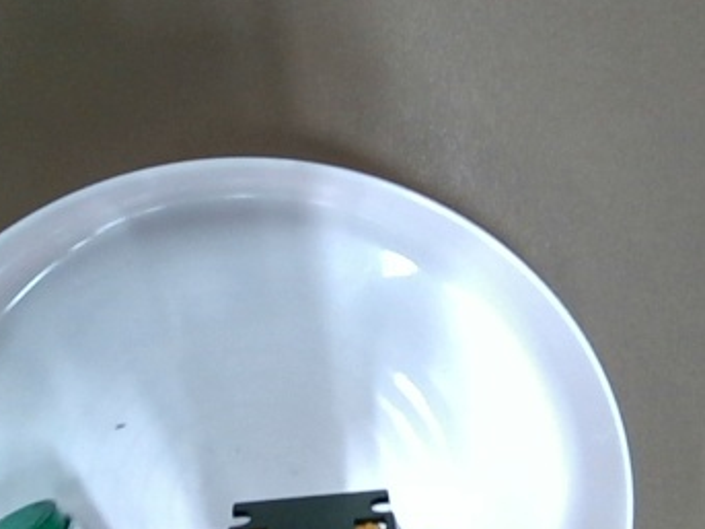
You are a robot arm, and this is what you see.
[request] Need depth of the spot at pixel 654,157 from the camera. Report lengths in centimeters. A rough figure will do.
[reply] approx. 19 centimeters
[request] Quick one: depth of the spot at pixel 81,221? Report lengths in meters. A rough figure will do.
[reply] approx. 0.17 meters
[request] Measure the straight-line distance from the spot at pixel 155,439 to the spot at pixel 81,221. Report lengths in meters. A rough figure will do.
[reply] approx. 0.06 meters
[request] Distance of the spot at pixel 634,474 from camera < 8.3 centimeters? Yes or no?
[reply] no
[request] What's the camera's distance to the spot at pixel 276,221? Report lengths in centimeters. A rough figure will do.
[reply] approx. 18 centimeters
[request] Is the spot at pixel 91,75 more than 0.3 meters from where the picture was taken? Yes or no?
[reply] no
